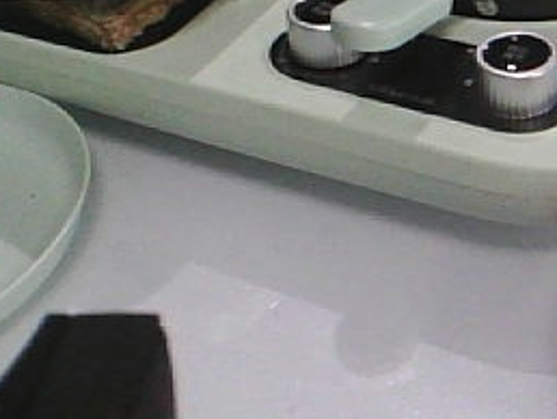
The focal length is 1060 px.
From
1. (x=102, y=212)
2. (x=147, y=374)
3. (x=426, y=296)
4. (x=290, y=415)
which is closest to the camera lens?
(x=147, y=374)

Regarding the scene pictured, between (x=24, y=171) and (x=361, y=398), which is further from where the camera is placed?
(x=24, y=171)

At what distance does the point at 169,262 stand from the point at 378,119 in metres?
0.108

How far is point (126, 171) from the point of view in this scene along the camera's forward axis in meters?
0.495

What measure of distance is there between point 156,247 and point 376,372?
0.378ft

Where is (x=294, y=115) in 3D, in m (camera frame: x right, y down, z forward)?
(0.006, -0.037, 0.418)

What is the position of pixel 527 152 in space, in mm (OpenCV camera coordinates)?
(90, -20, 379)

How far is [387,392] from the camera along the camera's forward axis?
384mm

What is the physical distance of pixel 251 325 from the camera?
1.364 ft

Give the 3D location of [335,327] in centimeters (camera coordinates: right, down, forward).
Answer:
(2.2, 4.4, 40.9)

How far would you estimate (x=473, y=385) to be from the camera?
380 mm

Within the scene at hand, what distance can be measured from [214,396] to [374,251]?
0.089 meters

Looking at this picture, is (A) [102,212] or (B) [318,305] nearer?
(B) [318,305]

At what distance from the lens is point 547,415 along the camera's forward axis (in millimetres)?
367

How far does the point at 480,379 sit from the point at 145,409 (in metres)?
0.301

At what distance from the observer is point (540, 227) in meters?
0.432

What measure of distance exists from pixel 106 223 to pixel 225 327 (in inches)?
3.35

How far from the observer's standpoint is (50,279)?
1.469 feet

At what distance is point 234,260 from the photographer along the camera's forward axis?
17.43 inches

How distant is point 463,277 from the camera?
418 mm

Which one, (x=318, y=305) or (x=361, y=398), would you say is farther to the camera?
(x=318, y=305)

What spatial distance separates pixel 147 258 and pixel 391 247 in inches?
3.97

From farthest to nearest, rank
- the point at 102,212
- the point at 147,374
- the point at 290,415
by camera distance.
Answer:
the point at 102,212 → the point at 290,415 → the point at 147,374
